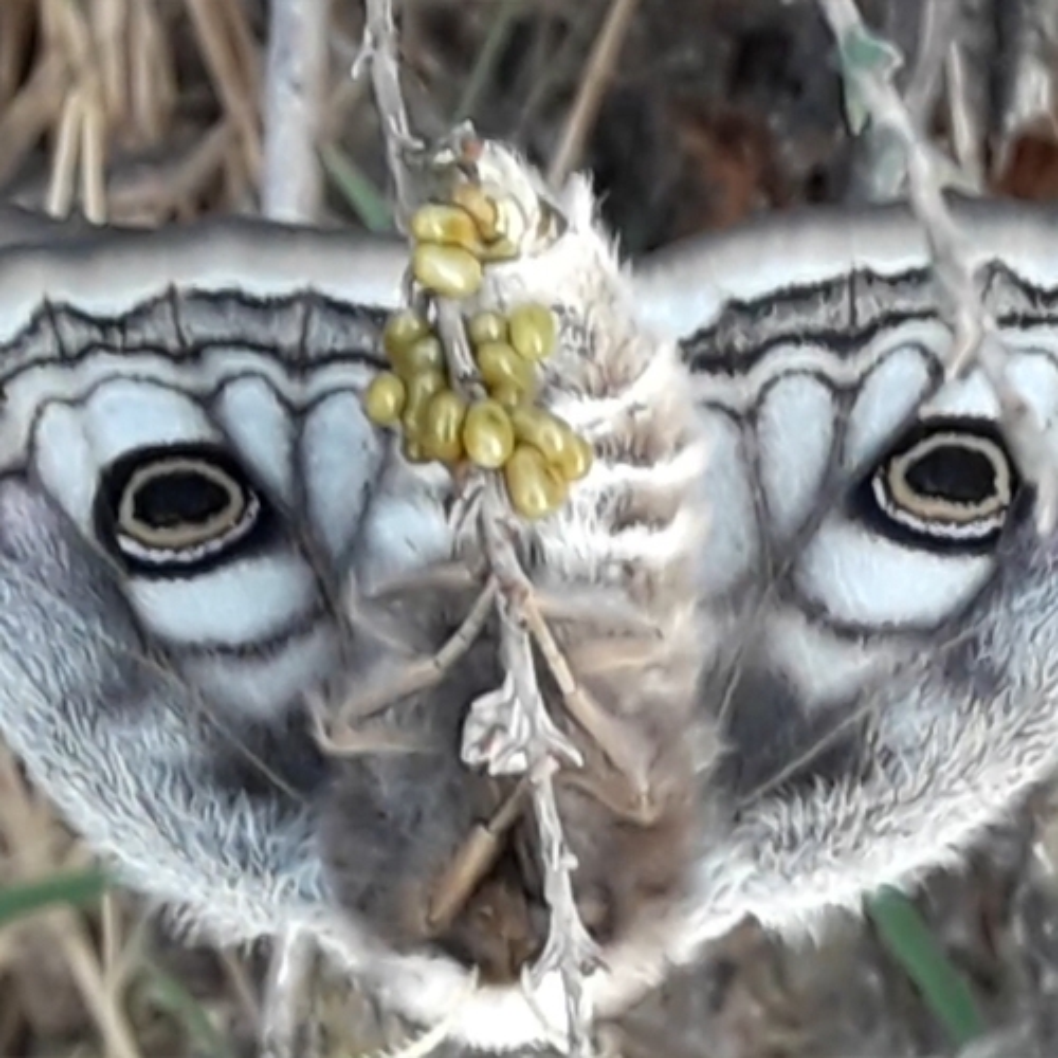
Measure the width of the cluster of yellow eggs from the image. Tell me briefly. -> 0.7 centimeters or so.
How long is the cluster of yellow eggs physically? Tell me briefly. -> close to 1.1 centimeters
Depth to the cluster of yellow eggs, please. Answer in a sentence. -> I'd say 11.5 centimeters.
